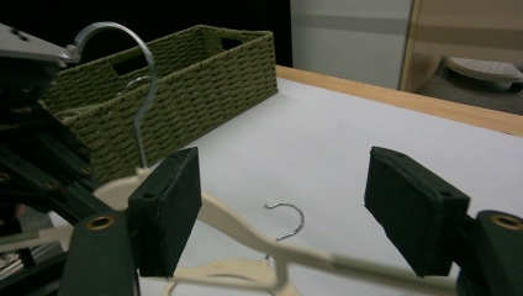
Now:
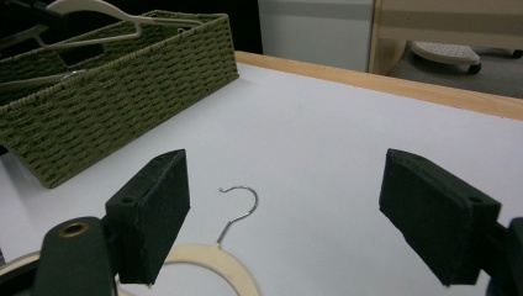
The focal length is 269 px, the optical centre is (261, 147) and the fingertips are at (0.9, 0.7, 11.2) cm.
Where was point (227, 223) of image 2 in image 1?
[275, 240]
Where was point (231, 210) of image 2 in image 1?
[278, 227]
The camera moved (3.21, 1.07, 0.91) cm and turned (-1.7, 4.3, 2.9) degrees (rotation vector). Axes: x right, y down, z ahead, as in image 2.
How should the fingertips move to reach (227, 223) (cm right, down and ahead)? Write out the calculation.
Match in image 1: (275, 240)
Lens distortion: small
Without the rotation = (275, 240) rotated by (1.7, -4.3, -2.9) degrees = (259, 231)
Shift in x = 259 - 227 = 32 px
Pixels from centre = 259 - 261 = -2 px
Depth = (focal length · move right - pixels from centre · move ahead) / shift = (269 · 3.21 - (-2) · 0.91) / 32 = (863.49 - (-1.82)) / 32 = 865.31 / 32 = 27.0 cm
Right of the camera = (x - centre x) · depth / focal length = (227 - 261) · 27.0 / 269 = -3.4 cm
Down from the camera = (y - centre y) · depth / focal length = (223 - 147) · 27.0 / 269 = 7.6 cm
From the fingertips = (right, down, depth) - fingertips = (-3.4, 7.6, 27.0) - (0.9, 0.7, 11.2) = (-4.3, 6.9, 15.8) cm
Between the fingers? no
